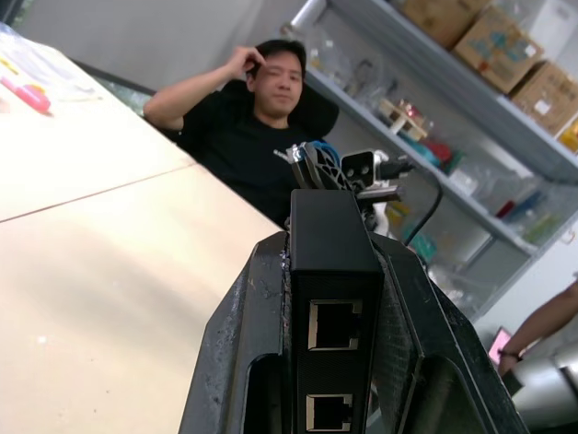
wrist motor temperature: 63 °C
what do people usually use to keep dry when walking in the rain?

An umbrella or raincoat

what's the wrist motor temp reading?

63 °C

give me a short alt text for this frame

Tilted gripper view of a man seated at a workshop table

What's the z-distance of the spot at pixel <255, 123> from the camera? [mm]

1092 millimetres

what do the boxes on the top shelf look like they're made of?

Cardboard

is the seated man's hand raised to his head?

Yes, he's holding one hand up to his head.

